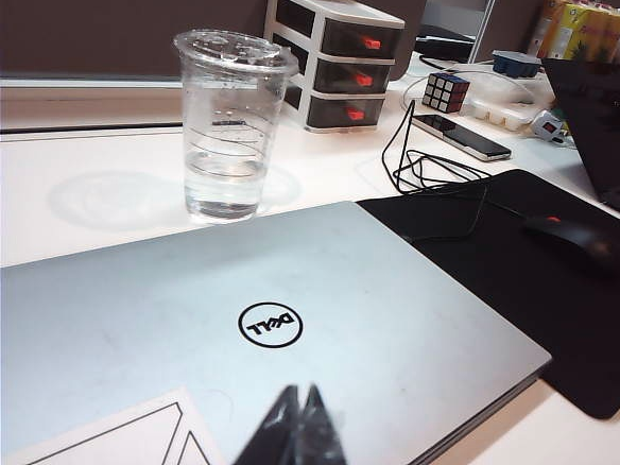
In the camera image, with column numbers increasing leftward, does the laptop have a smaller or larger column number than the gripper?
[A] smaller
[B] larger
[B] larger

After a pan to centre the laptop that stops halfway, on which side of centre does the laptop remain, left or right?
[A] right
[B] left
[B] left

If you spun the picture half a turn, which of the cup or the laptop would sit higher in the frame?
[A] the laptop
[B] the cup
[A] the laptop

